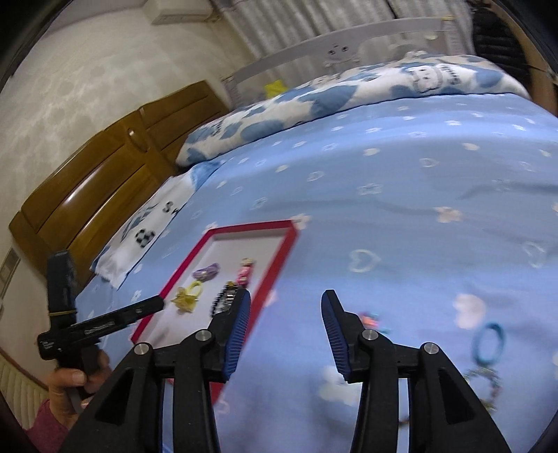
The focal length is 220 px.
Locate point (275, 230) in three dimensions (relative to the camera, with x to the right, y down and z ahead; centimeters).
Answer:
(-1.3, -1.4, 36.1)

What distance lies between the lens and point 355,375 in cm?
6.2

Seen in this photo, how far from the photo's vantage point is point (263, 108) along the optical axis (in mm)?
953

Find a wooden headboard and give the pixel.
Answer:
(91, 195)

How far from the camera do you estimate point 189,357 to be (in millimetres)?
63

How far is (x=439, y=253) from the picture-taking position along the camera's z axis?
20.1 cm

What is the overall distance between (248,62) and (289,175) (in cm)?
216.2

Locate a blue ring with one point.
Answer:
(489, 343)

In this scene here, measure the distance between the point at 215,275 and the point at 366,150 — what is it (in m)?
0.42

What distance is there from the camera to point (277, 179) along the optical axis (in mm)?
528

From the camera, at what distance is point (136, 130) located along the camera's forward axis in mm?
909

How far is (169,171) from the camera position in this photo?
109.5cm

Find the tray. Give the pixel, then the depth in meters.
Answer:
(279, 258), 0.294 meters

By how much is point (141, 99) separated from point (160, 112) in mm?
193

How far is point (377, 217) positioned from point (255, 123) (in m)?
0.87

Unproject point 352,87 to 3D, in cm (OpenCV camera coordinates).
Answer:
(29.5, -65.0, 71.7)

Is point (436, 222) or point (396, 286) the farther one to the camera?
point (436, 222)

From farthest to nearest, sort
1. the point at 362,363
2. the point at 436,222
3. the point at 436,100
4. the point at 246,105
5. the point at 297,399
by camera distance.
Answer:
the point at 246,105, the point at 436,100, the point at 436,222, the point at 297,399, the point at 362,363

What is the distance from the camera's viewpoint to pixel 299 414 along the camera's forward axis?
0.14 meters

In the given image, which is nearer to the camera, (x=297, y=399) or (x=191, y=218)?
(x=297, y=399)
